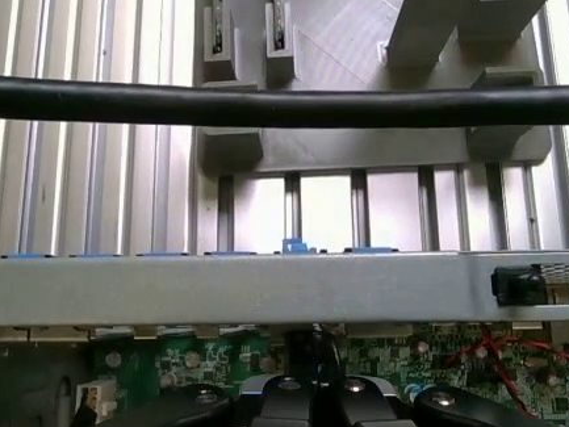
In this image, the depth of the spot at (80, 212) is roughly 30.0cm.
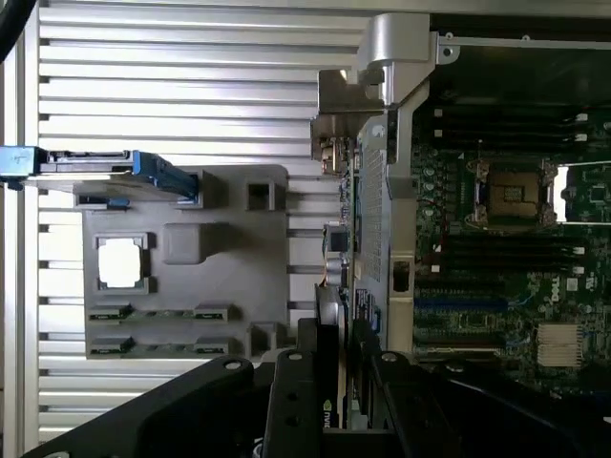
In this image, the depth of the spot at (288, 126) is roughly 40.7cm.
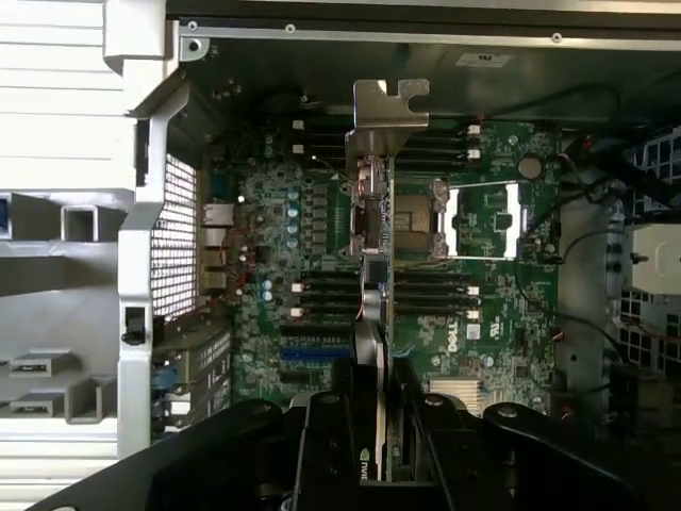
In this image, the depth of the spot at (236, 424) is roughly 9.6cm.
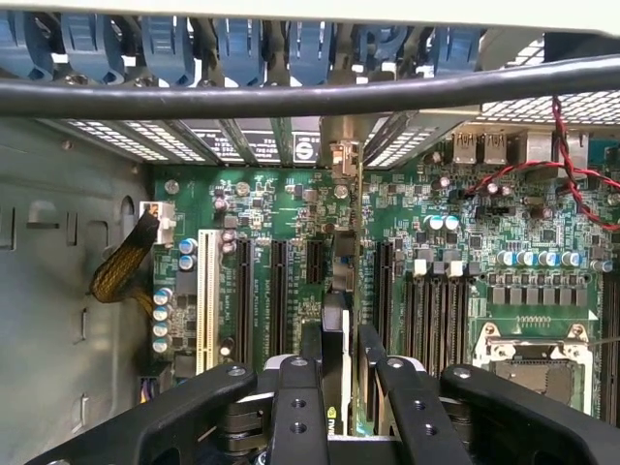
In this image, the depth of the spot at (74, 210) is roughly 15.8cm.
